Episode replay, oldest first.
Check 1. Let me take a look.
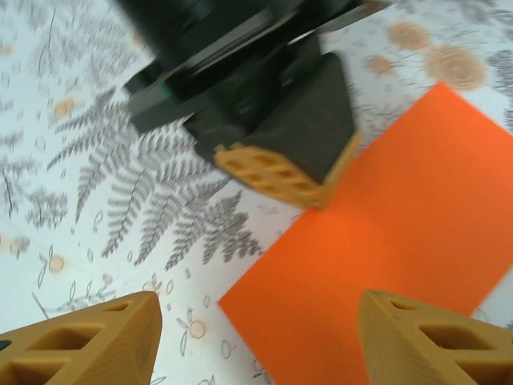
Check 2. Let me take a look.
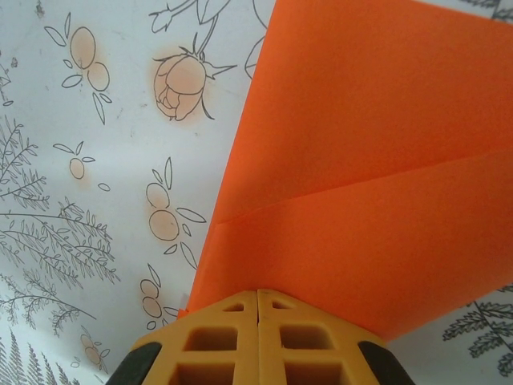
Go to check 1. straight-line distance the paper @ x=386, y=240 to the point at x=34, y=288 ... 194 millimetres
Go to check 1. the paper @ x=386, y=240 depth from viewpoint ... 168 millimetres
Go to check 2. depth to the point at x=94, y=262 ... 128 millimetres
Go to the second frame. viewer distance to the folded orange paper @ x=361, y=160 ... 68 millimetres
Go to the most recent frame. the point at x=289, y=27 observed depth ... 68 millimetres
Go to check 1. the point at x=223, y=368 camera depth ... 157 millimetres
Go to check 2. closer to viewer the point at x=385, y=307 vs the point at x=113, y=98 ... The point at x=385, y=307
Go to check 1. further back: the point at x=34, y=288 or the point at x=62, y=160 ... The point at x=62, y=160
